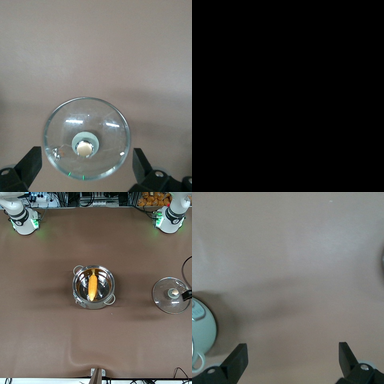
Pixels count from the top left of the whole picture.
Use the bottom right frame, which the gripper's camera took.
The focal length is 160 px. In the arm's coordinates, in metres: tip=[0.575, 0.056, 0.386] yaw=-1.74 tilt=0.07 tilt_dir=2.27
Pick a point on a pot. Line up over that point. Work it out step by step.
Pot: at (199, 328)
Going straight down, the gripper lands at: (304, 287)
Offset right in the picture: about -0.320 m
Offset up in the picture: about -0.109 m
Picture right, in the arm's axes = (cos(yaw), sin(yaw)) = (cos(-1.74), sin(-1.74)) = (-0.168, -0.986)
Picture up, in the arm's axes = (-sin(yaw), cos(yaw)) = (0.986, -0.168)
Move = offset right * picture right + offset up * picture up = -0.320 * (-0.168, -0.986) + (-0.109) * (0.986, -0.168) = (-0.054, 0.334) m
Target = tip + move = (0.575, 0.056) + (-0.054, 0.334) = (0.521, 0.390) m
Length of the move = sqrt((-0.054)^2 + 0.334^2) = 0.338 m
Lined up to begin with (within 0.02 m)? 0.338 >= 0.02, so no
